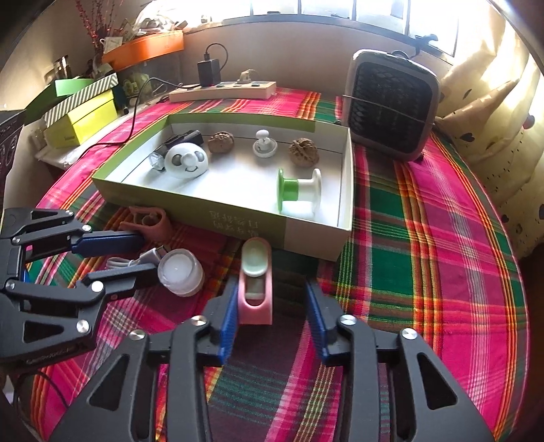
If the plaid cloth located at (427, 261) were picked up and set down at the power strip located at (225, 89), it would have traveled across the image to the left.
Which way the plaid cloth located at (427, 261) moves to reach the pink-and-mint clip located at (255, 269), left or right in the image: left.
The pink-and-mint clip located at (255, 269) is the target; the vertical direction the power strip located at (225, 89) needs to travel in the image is down.
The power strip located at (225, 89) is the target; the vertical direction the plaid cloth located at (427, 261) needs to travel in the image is up.
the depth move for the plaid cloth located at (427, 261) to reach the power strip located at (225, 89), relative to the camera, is farther
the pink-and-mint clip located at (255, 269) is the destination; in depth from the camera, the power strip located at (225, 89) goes closer
